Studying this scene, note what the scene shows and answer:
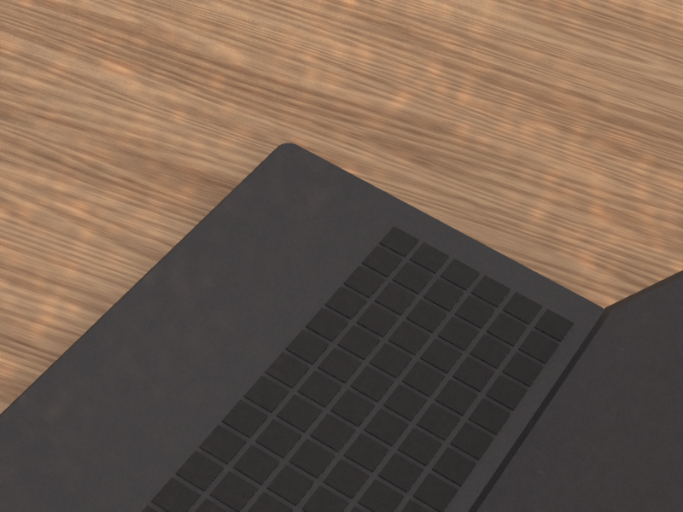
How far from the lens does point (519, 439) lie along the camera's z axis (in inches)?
29.57

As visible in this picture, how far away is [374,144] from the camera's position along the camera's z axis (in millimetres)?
905

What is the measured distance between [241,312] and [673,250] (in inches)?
10.36

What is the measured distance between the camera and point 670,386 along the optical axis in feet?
2.179

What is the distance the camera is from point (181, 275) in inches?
31.24

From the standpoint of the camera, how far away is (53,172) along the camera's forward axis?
33.34 inches

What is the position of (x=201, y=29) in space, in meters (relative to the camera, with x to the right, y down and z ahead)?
(-0.086, -0.140, 0.953)

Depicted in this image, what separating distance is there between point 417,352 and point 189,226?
14.7cm

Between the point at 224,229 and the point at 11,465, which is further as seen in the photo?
the point at 224,229

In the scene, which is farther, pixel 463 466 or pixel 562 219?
pixel 562 219

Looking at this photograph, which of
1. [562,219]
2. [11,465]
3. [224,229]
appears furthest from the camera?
[562,219]

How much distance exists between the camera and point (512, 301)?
32.16 inches

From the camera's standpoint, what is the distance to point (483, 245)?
844mm

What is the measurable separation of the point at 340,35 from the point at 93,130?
0.183 m

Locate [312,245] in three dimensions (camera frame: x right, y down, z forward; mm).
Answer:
(-15, -6, 823)

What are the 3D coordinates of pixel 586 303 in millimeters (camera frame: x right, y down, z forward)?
(131, 25, 826)

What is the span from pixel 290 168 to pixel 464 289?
0.123 m

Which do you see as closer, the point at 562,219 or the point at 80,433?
the point at 80,433

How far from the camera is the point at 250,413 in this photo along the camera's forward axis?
73.8cm

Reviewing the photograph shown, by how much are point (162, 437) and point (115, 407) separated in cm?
2.8

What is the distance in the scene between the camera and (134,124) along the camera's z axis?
2.901 feet

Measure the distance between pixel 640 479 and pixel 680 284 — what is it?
0.184 m

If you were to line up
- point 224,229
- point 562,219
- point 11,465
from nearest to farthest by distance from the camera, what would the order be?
1. point 11,465
2. point 224,229
3. point 562,219
